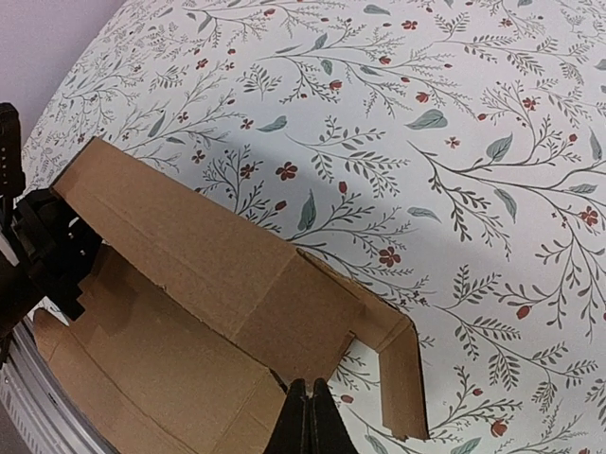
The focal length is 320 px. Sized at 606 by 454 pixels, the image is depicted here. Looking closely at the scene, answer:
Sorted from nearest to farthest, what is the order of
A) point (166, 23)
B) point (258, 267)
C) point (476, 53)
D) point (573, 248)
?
point (258, 267) → point (573, 248) → point (476, 53) → point (166, 23)

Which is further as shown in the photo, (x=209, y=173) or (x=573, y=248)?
(x=209, y=173)

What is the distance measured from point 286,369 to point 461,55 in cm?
29.2

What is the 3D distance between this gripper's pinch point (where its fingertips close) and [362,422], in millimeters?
124

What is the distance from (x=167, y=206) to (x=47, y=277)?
0.097 meters

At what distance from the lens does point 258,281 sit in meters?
0.129

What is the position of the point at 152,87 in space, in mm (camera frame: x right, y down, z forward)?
(-190, -173, 350)

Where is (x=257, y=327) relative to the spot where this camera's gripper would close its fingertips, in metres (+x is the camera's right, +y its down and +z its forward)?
(-0.020, -0.012, 0.029)

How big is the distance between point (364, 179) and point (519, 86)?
0.555 ft

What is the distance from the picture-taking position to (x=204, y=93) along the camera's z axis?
31.5cm

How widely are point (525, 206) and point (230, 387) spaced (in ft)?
0.784

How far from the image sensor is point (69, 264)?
17.6 cm

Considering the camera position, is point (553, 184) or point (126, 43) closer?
point (553, 184)

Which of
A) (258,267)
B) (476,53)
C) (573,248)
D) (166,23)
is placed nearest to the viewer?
(258,267)

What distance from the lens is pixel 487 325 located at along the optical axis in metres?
0.180

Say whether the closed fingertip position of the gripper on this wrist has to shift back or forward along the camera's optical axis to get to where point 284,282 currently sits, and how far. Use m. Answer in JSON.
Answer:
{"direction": "forward", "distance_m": 0.036}

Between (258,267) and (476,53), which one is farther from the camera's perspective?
(476,53)

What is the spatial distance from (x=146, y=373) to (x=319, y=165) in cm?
20.6

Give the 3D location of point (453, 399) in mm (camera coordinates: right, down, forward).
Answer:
(96, 113, 172)

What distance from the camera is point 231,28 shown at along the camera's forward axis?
0.343 m

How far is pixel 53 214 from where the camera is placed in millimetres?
168

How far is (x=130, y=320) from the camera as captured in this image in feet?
0.709

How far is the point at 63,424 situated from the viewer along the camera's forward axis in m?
0.241

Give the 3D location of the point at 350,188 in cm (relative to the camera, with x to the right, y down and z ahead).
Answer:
(3.4, -2.7, 23.6)

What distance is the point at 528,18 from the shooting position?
0.239 metres

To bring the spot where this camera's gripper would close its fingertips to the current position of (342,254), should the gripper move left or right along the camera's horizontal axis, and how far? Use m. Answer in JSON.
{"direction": "right", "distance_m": 0.025}

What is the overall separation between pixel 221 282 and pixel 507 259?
0.183 metres
